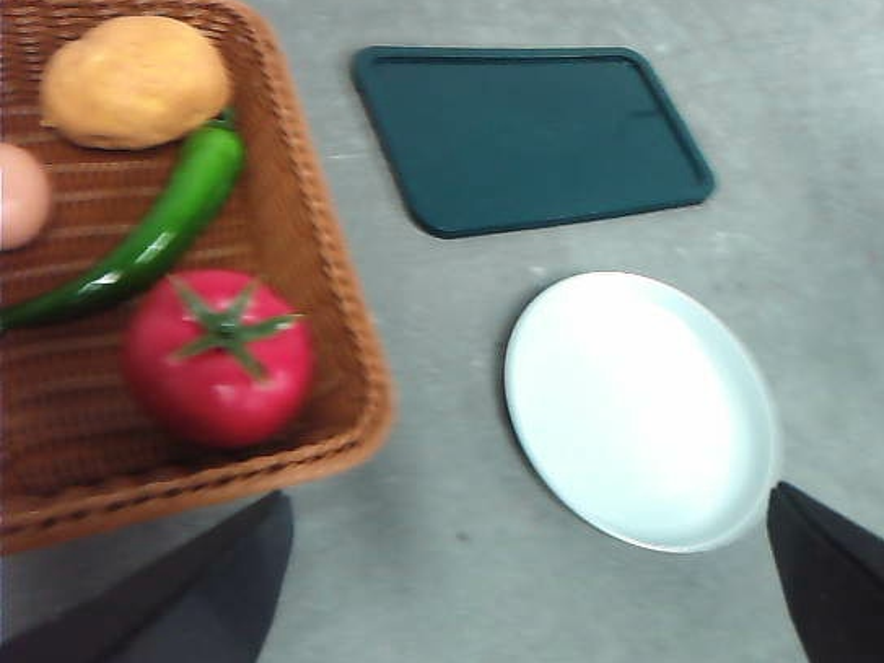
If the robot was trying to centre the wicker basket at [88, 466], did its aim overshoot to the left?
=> No
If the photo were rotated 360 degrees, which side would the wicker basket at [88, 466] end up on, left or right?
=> Left
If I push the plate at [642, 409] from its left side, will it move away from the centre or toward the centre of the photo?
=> Away from the centre
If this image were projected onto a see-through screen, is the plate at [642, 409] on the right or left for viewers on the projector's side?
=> Right
